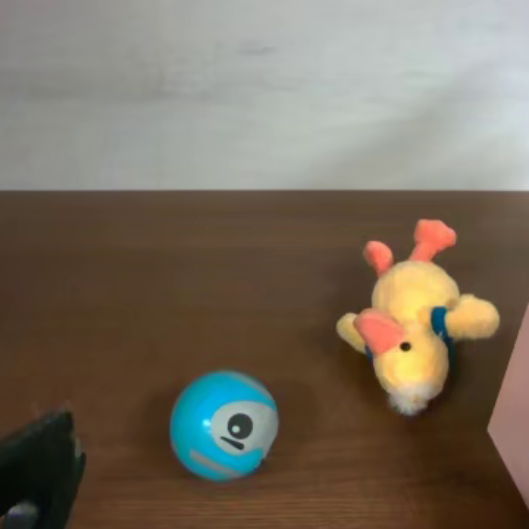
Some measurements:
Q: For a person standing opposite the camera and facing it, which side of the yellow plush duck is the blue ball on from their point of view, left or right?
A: right
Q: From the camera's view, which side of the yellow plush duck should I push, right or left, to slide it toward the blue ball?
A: right
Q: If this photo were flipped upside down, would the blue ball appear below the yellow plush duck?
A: no
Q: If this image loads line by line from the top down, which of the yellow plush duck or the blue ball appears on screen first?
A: the yellow plush duck
